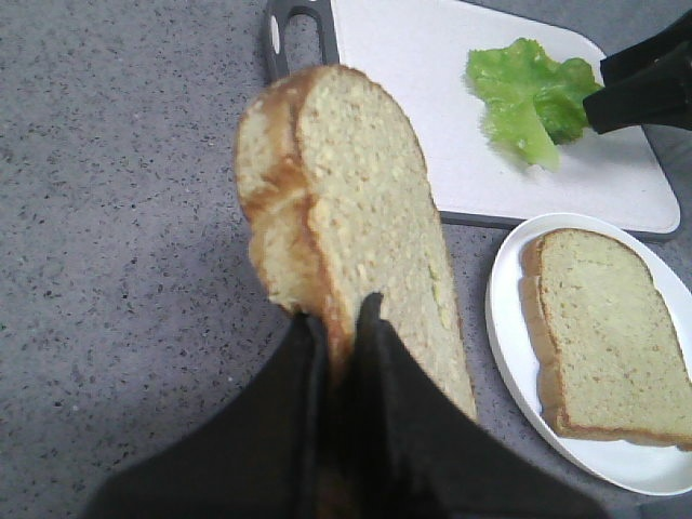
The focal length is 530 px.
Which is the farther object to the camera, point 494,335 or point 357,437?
point 494,335

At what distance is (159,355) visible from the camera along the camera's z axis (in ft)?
0.848

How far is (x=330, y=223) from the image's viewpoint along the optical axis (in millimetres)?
120

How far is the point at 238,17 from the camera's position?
39.5 cm

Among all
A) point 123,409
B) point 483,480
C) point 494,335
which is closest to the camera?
point 483,480

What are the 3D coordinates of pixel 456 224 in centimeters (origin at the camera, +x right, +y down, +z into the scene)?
(7.7, -0.8, 37.0)

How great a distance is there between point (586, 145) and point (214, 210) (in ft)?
1.088

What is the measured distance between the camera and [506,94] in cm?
43.3

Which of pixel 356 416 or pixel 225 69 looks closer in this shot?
pixel 356 416

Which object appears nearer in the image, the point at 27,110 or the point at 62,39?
the point at 27,110

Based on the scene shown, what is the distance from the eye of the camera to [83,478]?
0.734 feet

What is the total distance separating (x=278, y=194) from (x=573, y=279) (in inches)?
11.29

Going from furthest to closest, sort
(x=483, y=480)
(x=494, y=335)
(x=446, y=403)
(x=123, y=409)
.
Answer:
(x=494, y=335)
(x=123, y=409)
(x=446, y=403)
(x=483, y=480)

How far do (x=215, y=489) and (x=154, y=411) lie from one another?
8.27 inches

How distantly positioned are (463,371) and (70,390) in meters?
0.175

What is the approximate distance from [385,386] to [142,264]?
221 mm

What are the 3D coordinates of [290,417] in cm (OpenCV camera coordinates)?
(-0.8, 2.6, 7.6)

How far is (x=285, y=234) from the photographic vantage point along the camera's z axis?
0.387 ft

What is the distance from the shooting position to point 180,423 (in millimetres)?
247

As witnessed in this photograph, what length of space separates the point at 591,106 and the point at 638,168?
4.55 inches

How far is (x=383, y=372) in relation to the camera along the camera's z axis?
0.092 m

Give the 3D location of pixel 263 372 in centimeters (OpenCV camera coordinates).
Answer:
(-1.5, 2.4, 9.3)

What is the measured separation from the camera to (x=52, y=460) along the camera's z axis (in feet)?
0.732
